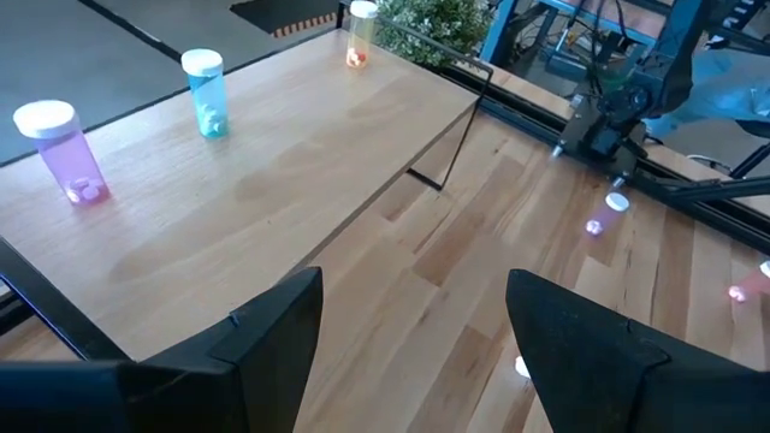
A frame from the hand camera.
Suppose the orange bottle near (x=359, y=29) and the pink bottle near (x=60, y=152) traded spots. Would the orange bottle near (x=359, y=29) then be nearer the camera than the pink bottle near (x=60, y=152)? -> yes
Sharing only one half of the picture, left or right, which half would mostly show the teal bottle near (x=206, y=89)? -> left
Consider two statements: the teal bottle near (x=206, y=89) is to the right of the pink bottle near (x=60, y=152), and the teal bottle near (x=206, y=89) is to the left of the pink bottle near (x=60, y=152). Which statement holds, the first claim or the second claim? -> the first claim
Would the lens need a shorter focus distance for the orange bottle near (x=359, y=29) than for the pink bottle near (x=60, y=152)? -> no
